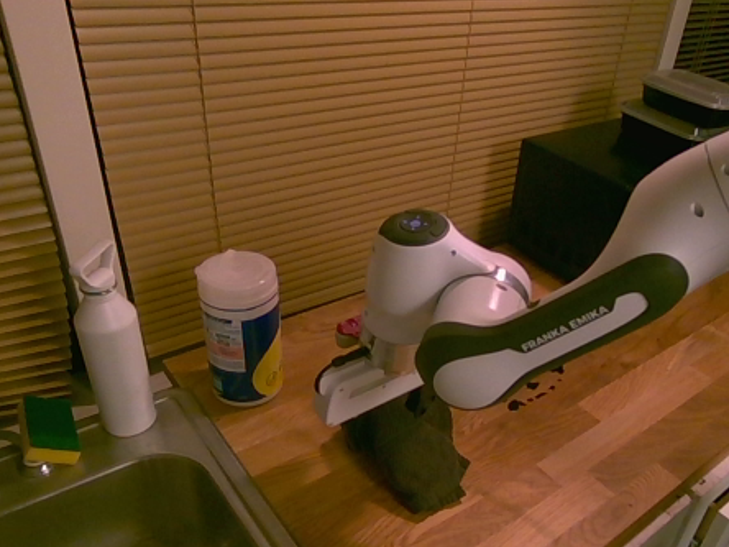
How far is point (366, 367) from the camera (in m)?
0.75
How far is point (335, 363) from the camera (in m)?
0.72
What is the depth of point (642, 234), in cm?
54.3
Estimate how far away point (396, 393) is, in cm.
80.6
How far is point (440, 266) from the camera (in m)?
0.66
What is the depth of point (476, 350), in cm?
58.9
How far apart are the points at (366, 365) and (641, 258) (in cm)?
33.9
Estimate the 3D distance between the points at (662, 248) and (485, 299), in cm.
17.4
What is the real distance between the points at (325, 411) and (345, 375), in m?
0.05
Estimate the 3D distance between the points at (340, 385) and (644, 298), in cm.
34.4
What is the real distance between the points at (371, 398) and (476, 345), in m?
0.23
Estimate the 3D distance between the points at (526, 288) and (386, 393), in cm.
22.5
